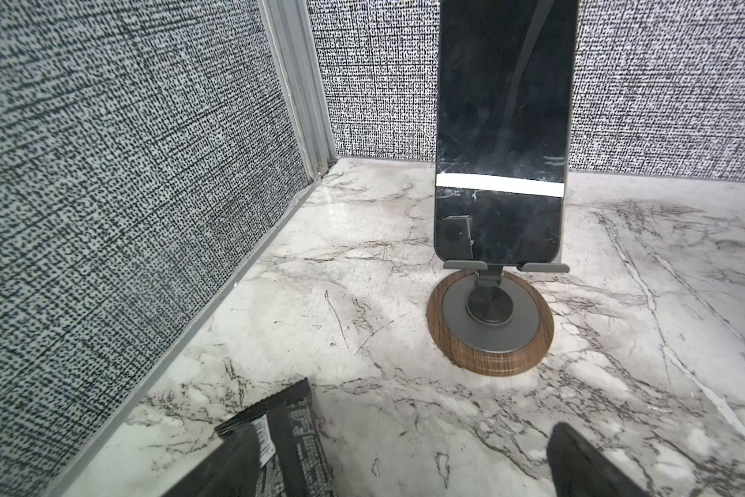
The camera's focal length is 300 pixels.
- Robot: what's my move to the phone near <508, 41> in my own frame, on all axes (m)?
- 0.059 m right, 0.120 m up, 0.131 m forward
- Distance from the end of the fingers to the black snack packet near <252, 471>, please. Measure in m.
- About 0.046 m
- What distance lies between the round wooden-based stand near <499, 363> and the tips of the gripper (m)?
- About 0.125 m
